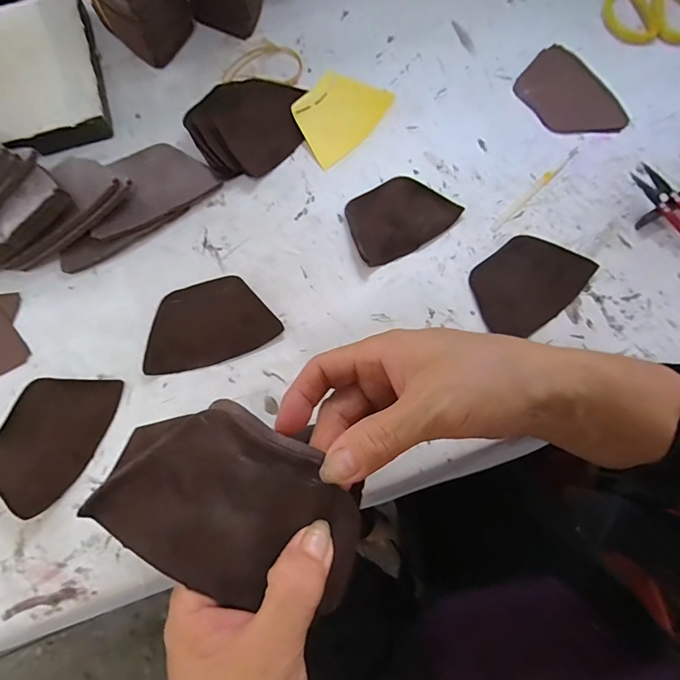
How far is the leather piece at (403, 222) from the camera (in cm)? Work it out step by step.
Edge pixels: (362, 259), (463, 207)
Real span: about 10.3 cm
Span in pixels = sqrt((463 - 362)^2 + (259 - 207)^2) = 114 px
Focal length: about 420 px
Distance from the camera = focal length * real span / span in pixels = 420 * 10.3 / 114 = 37.9 cm
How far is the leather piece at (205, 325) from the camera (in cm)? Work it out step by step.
Edge pixels: (142, 369), (283, 324)
Real span: about 12.2 cm
Span in pixels = sqrt((283 - 142)^2 + (369 - 324)^2) = 148 px
Distance from the camera = focal length * real span / span in pixels = 420 * 12.2 / 148 = 34.6 cm
